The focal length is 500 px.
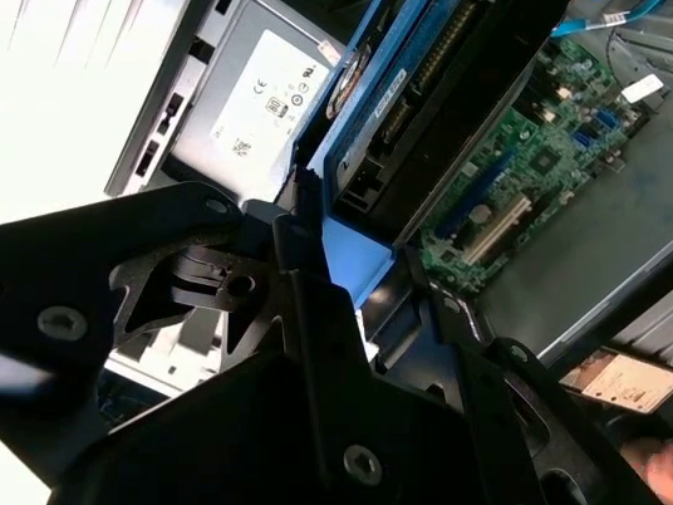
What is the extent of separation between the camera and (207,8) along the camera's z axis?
0.262 metres

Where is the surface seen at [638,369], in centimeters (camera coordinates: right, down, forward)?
(36.6, 14.2, 60.9)

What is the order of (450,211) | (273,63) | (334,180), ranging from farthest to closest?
(450,211)
(273,63)
(334,180)

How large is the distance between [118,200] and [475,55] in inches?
3.53

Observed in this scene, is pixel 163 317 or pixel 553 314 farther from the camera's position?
pixel 553 314

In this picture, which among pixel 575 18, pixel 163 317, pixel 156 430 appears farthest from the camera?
pixel 575 18

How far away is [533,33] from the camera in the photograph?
0.120 m

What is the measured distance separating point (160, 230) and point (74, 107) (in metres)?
0.438

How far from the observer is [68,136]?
0.466 m

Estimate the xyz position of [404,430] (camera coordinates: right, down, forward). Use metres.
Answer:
(0.011, 0.028, 0.077)

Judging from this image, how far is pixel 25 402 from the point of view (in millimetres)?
63

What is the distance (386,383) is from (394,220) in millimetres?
69

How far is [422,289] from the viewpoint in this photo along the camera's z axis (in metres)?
0.129

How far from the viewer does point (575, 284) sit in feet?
1.397

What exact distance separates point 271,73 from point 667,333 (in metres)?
0.559

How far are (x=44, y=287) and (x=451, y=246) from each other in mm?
467

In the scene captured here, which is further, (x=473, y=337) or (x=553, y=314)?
(x=553, y=314)

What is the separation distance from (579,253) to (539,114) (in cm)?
12.5

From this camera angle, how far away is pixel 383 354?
130 millimetres

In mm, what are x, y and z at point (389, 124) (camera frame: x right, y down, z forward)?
(14, -34, 134)

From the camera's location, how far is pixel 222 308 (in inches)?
4.31

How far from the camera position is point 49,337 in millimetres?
64

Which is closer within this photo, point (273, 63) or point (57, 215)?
point (57, 215)
